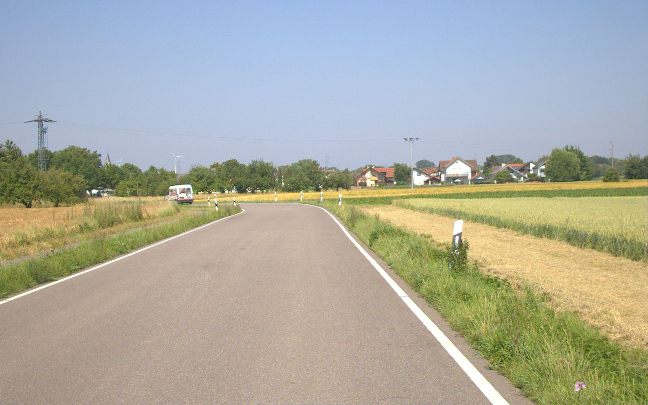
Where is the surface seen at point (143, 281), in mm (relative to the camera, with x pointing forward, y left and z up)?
(19125, 2944, -1371)

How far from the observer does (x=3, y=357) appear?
10690mm

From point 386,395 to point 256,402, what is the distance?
99 centimetres

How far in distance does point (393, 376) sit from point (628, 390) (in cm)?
229

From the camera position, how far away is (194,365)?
31.8ft

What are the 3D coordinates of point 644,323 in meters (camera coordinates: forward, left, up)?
(14.94, -4.17, -1.60)

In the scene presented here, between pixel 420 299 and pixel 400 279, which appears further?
pixel 400 279

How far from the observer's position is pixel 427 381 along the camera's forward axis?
9.02 meters

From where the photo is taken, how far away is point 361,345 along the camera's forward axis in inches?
429

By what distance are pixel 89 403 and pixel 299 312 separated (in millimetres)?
5819

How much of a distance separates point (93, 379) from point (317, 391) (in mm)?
1894

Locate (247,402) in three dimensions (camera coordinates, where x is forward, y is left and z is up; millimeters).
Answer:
(8055, 518, -1415)

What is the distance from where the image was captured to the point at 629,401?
7194mm

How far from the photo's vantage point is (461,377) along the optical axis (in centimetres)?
919

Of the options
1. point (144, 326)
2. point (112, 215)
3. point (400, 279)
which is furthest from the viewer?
point (112, 215)

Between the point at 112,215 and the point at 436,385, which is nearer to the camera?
the point at 436,385

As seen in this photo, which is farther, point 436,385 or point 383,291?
point 383,291

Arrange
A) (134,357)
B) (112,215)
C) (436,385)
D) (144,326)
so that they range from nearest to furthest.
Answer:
(436,385) → (134,357) → (144,326) → (112,215)

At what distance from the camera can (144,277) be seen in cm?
1984

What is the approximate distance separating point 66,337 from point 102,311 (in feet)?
8.41

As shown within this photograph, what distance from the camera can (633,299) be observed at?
18.5m

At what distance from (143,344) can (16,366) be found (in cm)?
138

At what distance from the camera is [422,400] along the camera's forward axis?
323 inches
